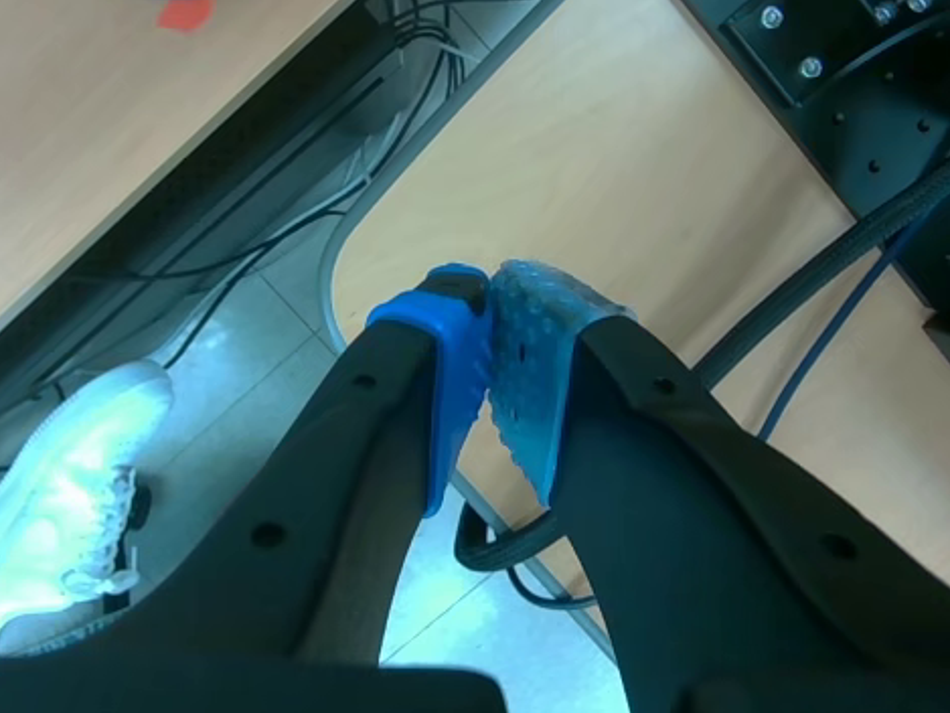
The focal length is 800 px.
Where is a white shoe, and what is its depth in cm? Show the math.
Position in the image: (35, 547)
Endpoints: (13, 464), (137, 575)
Apparent size = sqrt((137 - 13)**2 + (575 - 464)**2) = 166 px
Real size ~ 15.0 cm
Depth = focal length * real size / apparent size = 800 * 15.0 / 166 = 72.3 cm
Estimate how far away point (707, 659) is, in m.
0.08
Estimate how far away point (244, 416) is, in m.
1.20
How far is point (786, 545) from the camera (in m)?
0.07
